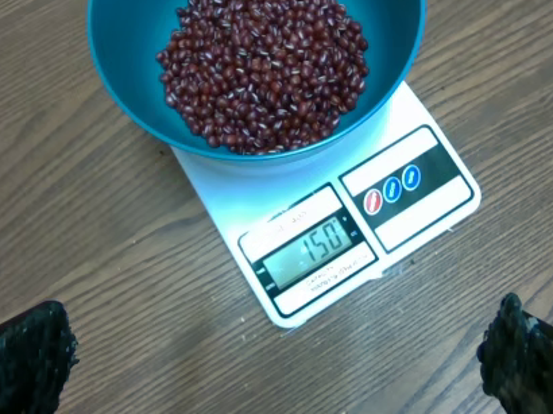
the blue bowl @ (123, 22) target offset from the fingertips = 9.0 cm to the left, then 4.1 cm up, then 18.2 cm forward
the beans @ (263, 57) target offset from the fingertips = 1.3 cm to the left, then 2.0 cm up, then 18.7 cm forward
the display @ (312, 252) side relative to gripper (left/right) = Right
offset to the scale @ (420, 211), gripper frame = 8.3 cm to the right, then 6.8 cm down, then 16.1 cm forward
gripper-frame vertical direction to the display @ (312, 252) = Down
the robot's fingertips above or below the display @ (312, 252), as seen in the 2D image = Below
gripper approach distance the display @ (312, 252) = 14.6 cm
